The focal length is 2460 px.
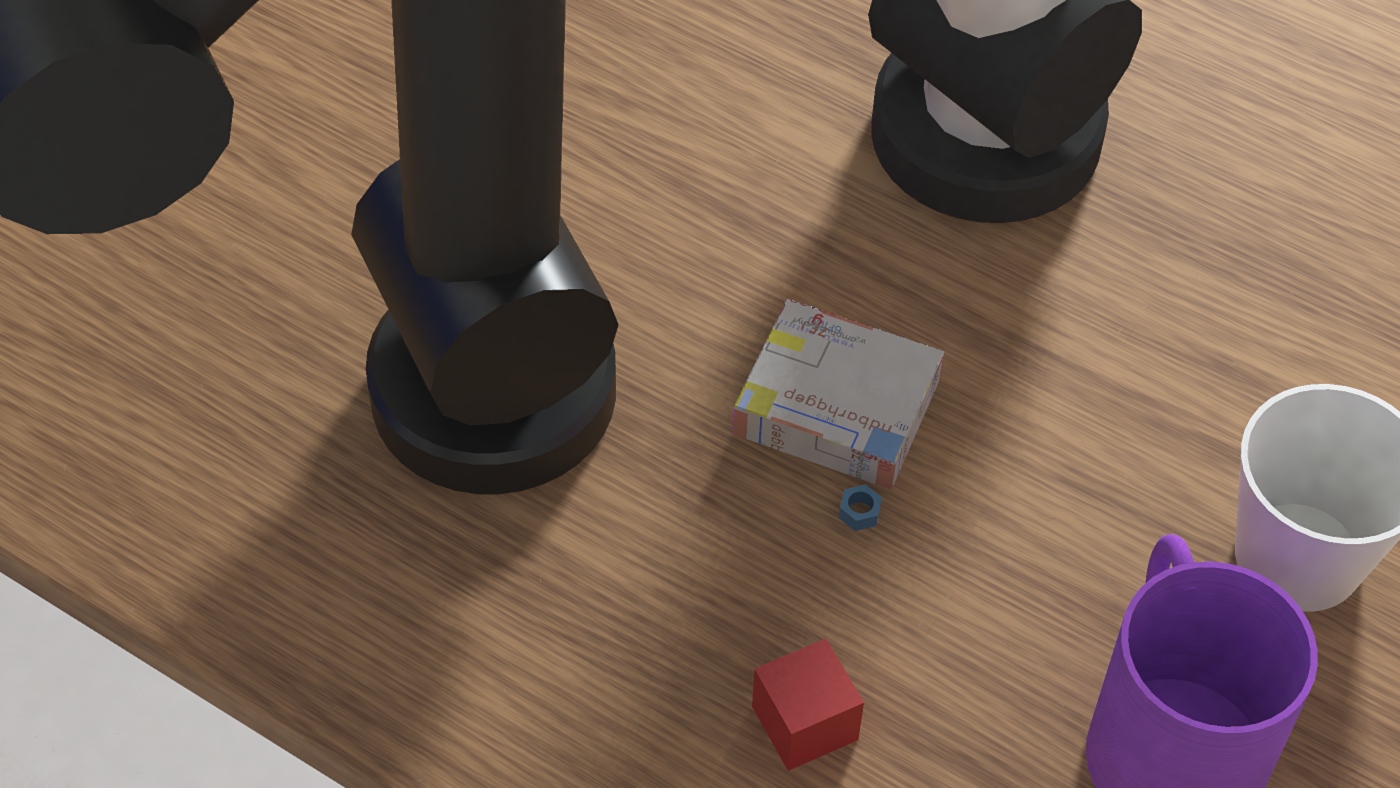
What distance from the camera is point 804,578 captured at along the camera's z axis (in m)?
1.214

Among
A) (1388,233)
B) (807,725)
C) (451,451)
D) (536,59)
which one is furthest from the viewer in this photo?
(1388,233)

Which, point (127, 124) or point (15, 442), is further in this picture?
point (15, 442)

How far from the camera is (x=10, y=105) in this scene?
33.87 inches

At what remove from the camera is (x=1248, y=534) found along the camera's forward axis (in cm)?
118.1

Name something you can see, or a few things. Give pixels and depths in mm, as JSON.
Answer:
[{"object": "box", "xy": [838, 393], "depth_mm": 1247}, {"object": "mug", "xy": [1205, 673], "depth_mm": 1169}]

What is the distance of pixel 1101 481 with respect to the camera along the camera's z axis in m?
1.250

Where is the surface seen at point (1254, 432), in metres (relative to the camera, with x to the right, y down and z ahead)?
(0.264, 0.018, 1.173)

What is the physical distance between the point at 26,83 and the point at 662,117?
574 millimetres

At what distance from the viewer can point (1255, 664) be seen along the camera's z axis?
3.730ft

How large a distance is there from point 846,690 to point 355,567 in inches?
10.05

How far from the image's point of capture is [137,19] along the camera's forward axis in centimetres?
87.4

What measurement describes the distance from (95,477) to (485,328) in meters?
0.244

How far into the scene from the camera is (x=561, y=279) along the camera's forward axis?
1.142 metres

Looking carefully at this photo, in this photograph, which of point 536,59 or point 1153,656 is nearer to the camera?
point 536,59

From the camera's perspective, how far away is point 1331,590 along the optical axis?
118.3 centimetres

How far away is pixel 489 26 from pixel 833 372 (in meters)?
0.325

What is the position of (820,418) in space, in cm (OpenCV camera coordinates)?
(6.1, 1.2, 123.8)
